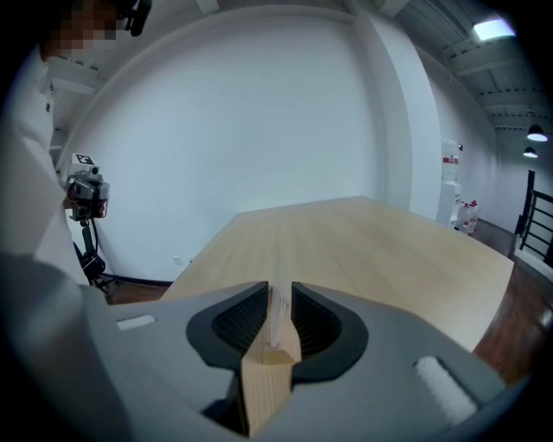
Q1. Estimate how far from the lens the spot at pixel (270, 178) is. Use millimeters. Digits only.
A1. 895

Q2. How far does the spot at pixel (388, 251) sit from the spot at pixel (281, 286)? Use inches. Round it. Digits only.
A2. 12

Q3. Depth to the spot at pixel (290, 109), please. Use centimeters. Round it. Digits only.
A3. 75

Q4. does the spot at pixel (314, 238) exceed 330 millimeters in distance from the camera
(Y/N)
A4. Y

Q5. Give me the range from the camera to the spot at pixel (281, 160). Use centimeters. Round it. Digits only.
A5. 86

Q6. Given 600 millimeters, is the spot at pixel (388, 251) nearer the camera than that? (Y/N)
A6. Y

